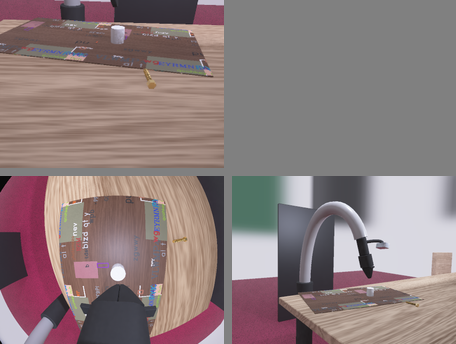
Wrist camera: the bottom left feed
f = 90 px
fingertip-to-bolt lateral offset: right 152 millimeters
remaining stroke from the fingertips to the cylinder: 45 millimeters
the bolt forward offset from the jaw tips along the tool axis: 104 millimeters
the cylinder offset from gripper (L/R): left 7 millimeters
